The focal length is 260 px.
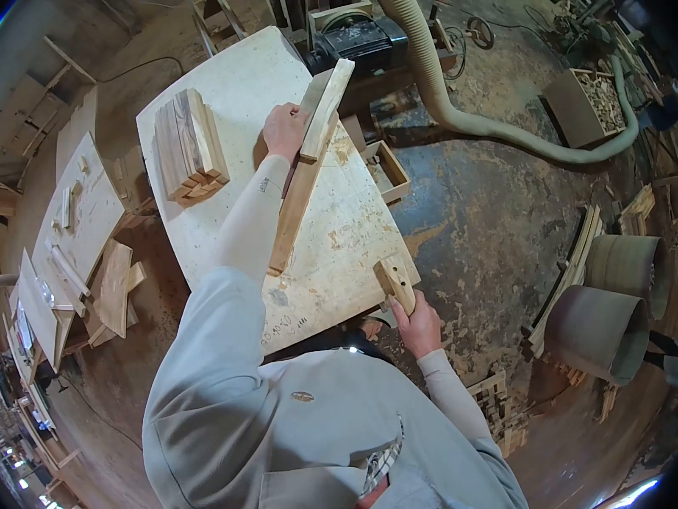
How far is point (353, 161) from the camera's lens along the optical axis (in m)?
0.551

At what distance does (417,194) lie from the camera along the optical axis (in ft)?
4.859

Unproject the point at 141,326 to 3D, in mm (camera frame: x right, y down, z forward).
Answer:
(-1562, 573, 1581)

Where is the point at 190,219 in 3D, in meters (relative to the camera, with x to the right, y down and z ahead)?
(-0.359, -0.087, 0.558)

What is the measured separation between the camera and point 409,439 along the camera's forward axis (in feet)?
0.759

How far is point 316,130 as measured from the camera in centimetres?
50.3

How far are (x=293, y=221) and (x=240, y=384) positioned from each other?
37.0cm

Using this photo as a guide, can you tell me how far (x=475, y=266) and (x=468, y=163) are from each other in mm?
656

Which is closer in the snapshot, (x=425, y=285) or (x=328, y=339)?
(x=328, y=339)

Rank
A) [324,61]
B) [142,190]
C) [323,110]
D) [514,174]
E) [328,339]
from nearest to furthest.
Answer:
[323,110] → [324,61] → [142,190] → [328,339] → [514,174]

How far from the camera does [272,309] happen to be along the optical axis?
570mm

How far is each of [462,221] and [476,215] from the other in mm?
109

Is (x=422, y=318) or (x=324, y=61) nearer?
(x=422, y=318)

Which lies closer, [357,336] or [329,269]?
[329,269]

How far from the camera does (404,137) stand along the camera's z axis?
4.833ft

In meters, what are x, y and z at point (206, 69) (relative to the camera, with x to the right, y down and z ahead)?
(-0.371, -0.529, 0.532)

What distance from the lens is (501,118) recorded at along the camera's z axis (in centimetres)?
143.8

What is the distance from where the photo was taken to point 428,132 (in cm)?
145.7

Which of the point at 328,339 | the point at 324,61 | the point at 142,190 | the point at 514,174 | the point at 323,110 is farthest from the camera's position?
the point at 514,174

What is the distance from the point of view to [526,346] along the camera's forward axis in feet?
4.964

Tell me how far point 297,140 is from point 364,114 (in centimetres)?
91.5

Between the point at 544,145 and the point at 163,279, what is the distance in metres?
3.060

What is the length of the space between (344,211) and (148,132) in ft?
2.041
